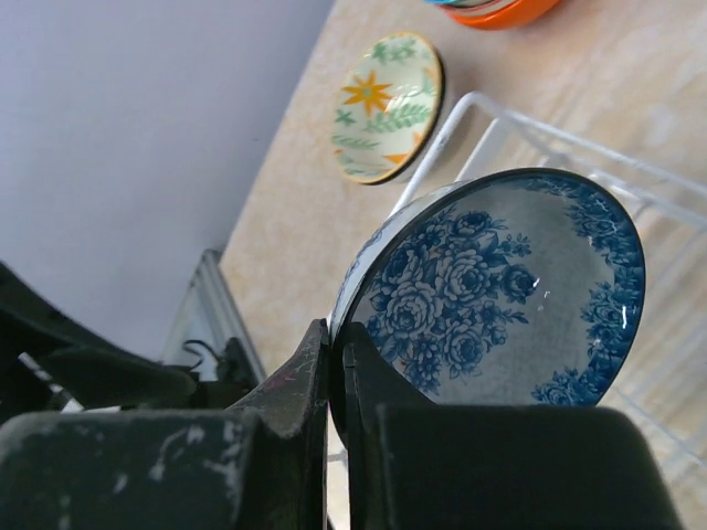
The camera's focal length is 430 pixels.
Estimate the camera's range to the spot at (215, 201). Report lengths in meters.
The depth is 0.717 m.
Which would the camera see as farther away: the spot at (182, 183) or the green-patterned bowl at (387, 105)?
The spot at (182, 183) lies farther out.
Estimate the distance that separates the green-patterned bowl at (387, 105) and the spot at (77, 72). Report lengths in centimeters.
It's about 40.8 cm.
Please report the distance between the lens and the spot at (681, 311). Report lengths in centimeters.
Looks like 22.9 cm.
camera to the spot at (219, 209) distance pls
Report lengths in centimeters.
Approximately 72.7 cm.
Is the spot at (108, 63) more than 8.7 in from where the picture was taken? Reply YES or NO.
YES
